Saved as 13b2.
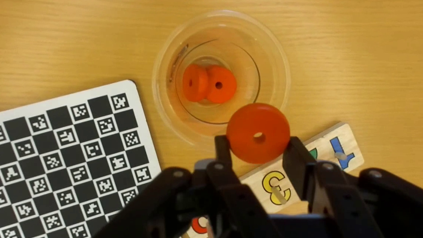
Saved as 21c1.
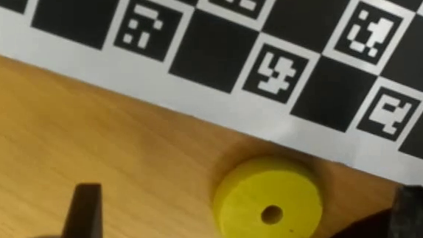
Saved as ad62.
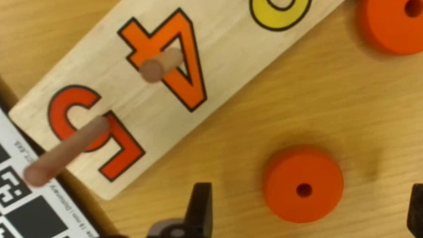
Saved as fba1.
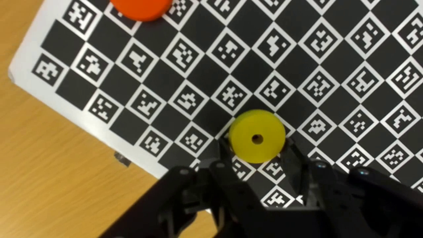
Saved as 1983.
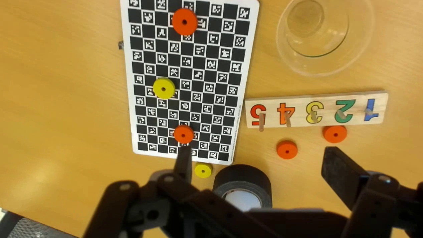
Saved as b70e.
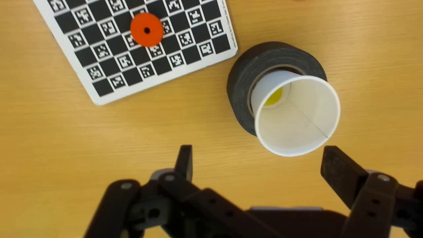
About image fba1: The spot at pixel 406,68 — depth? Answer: 153 mm
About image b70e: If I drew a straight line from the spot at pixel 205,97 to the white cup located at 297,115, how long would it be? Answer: 125 mm
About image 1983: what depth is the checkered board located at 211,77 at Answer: 399 mm
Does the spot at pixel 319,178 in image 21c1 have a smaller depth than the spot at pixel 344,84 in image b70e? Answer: yes
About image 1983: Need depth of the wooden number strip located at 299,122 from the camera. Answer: 411 mm
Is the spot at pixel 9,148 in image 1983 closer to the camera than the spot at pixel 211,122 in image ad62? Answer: no
